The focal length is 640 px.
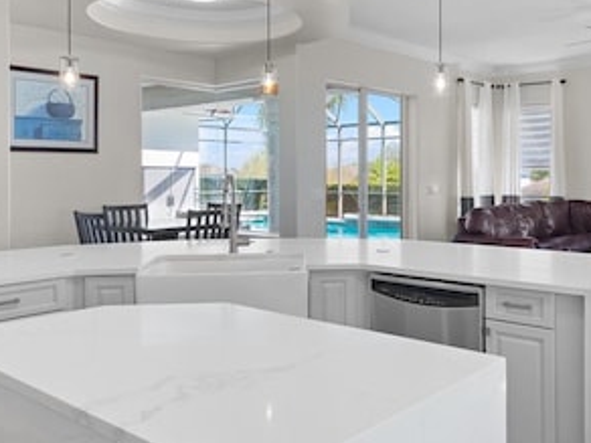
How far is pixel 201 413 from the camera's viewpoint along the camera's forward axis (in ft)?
3.41

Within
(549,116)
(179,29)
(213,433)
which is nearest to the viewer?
(213,433)

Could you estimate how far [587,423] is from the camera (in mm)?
2159

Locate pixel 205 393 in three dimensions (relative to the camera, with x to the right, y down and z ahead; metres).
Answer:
(-0.15, 0.29, 1.13)

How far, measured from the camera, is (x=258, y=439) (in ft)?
3.04

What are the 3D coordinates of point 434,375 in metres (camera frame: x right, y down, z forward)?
(0.26, 0.28, 1.16)

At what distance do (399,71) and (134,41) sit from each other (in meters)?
2.85

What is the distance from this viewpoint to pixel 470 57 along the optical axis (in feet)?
25.6

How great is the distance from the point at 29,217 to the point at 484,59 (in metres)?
5.62

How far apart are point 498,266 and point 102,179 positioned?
4090mm

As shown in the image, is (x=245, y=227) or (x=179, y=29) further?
(x=245, y=227)

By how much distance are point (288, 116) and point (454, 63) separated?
9.69ft

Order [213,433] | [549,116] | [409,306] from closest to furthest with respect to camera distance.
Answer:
[213,433]
[409,306]
[549,116]

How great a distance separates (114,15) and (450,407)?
16.4 ft

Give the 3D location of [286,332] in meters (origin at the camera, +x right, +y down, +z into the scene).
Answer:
(-0.02, 0.26, 1.52)

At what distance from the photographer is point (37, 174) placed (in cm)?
539

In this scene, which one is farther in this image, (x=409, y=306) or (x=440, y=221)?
(x=440, y=221)

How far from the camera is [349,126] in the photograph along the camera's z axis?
6733mm

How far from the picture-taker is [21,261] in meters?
2.97

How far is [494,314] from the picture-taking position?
7.88ft

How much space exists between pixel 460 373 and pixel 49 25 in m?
4.98

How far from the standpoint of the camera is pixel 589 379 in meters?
2.13

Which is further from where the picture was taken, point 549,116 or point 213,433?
point 549,116
